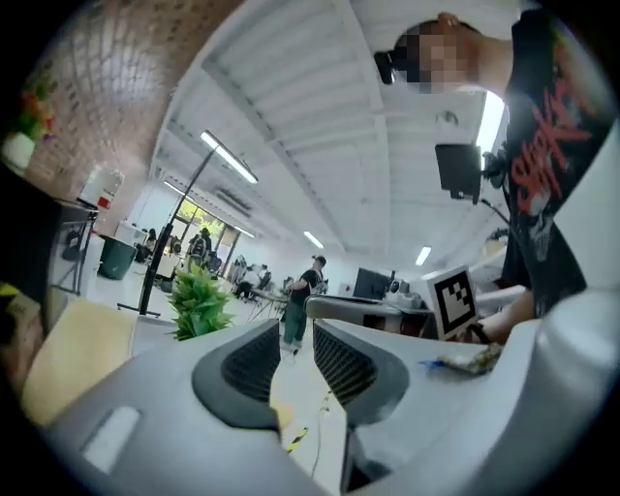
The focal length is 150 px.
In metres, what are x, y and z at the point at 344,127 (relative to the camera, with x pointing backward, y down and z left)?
(-1.507, -1.501, -0.417)

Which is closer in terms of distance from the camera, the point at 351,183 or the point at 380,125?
the point at 380,125

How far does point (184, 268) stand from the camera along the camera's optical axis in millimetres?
2778

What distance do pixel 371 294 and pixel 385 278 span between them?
1.339ft

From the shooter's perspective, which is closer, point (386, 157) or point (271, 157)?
point (386, 157)

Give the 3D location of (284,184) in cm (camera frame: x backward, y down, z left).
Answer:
(-301.1, -135.8, 58.4)

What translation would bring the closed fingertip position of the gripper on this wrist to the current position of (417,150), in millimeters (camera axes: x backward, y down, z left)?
(-1327, -1299, -1362)

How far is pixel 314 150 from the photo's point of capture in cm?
199.0

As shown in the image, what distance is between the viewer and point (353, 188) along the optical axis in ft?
8.271

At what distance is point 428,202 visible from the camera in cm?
214.5

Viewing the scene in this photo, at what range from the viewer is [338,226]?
4093 millimetres

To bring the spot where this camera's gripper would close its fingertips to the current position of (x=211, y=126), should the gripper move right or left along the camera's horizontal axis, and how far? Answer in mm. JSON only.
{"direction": "left", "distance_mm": 1718}

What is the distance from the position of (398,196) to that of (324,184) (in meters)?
1.398

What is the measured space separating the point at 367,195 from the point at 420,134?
140.1 centimetres

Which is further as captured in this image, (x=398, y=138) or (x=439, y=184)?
(x=439, y=184)

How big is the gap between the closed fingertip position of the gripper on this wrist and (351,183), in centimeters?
270.1

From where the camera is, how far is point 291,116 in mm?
1527

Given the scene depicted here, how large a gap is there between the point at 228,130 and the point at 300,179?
155.8cm

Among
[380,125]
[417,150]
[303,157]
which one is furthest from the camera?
[303,157]

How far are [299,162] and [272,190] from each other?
1.276m

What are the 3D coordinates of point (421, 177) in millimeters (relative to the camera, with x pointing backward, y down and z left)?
(-1776, -1046, -1676)

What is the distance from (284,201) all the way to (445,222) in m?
3.753

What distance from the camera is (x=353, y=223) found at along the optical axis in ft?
12.112

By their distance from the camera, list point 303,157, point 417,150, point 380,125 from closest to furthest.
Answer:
point 380,125, point 417,150, point 303,157

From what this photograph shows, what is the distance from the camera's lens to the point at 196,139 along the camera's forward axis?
2111 millimetres

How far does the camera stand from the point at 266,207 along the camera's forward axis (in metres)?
4.029
